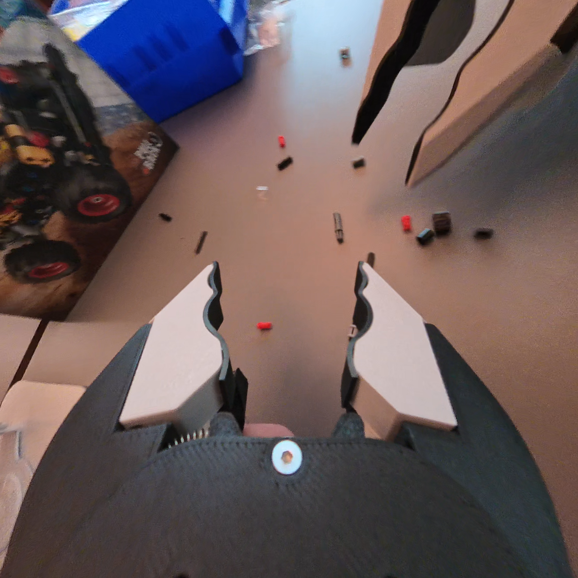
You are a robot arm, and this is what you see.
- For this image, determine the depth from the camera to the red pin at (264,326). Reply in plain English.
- The red pin at (264,326) is at a depth of 18.5 cm.
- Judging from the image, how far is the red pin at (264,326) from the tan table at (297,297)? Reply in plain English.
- The 3D distance between the red pin at (264,326) and the tan table at (297,297) comes to 3.3 cm.
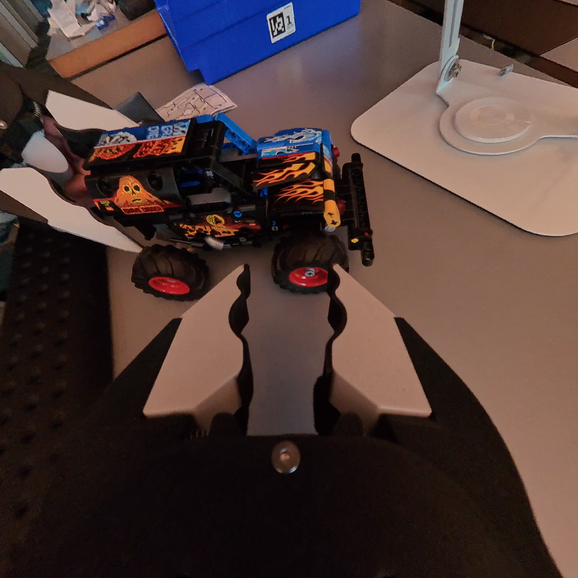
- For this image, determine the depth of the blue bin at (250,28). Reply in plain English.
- The blue bin at (250,28) is at a depth of 34.3 cm.
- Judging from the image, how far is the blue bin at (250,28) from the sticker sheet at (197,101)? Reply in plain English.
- The 3D distance between the blue bin at (250,28) and the sticker sheet at (197,101) comes to 12.2 cm.
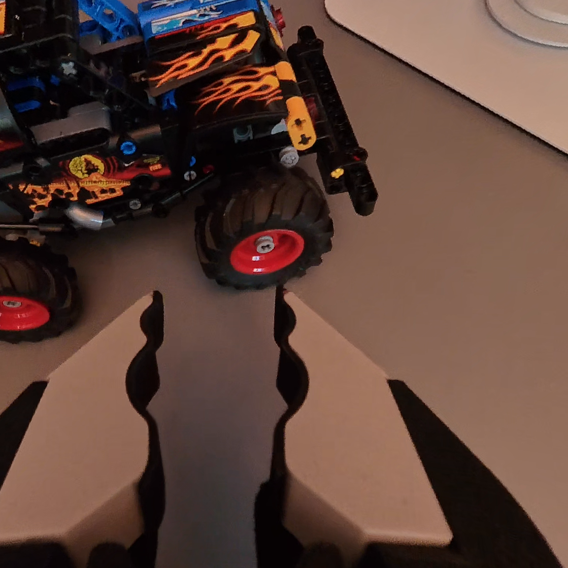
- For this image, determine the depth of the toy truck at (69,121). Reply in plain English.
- The toy truck at (69,121) is at a depth of 13.3 cm.
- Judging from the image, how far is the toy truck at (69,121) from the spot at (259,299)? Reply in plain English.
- The 3D distance between the toy truck at (69,121) and the spot at (259,299) comes to 10.4 cm.
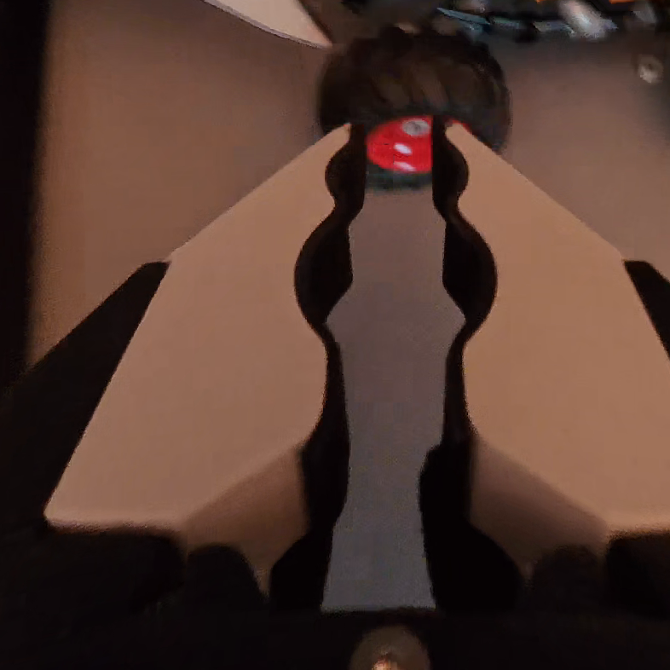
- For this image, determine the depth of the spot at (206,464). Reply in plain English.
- The spot at (206,464) is at a depth of 7.3 cm.
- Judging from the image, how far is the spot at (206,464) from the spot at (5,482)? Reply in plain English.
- The 3D distance between the spot at (206,464) and the spot at (5,482) comes to 1.9 cm.
